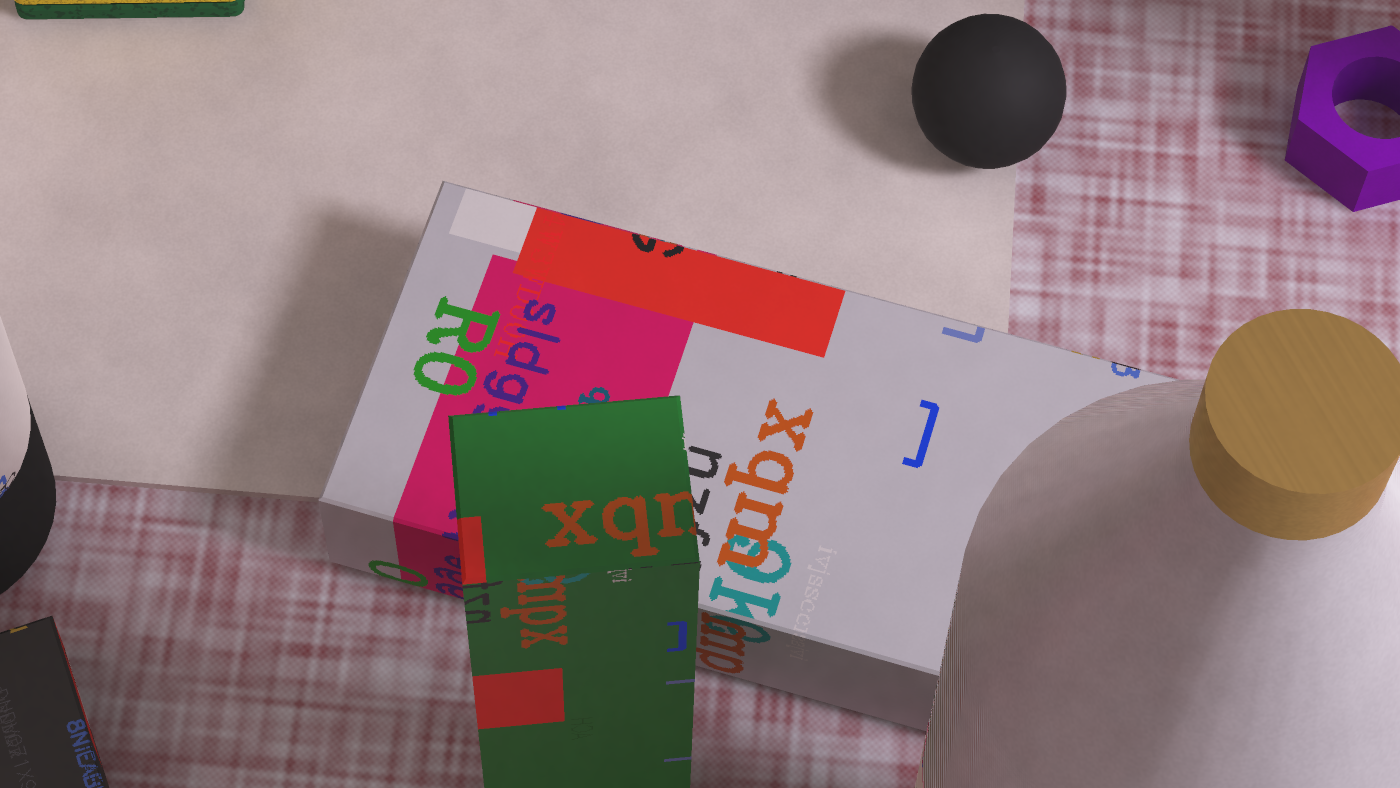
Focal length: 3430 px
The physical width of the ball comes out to 0.038 meters.
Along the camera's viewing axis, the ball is 0.838 meters out.
